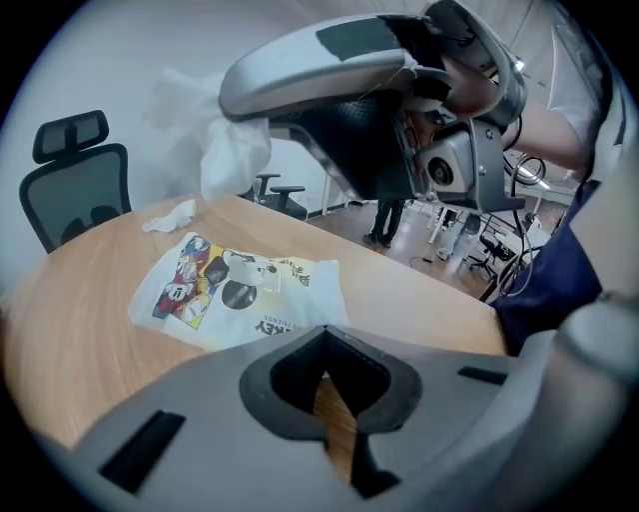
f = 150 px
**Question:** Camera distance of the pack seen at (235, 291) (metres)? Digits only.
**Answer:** 0.09

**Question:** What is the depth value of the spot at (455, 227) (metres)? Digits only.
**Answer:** 2.18

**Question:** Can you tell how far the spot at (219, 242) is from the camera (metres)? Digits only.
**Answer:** 0.20

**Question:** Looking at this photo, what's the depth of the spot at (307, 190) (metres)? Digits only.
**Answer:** 2.07

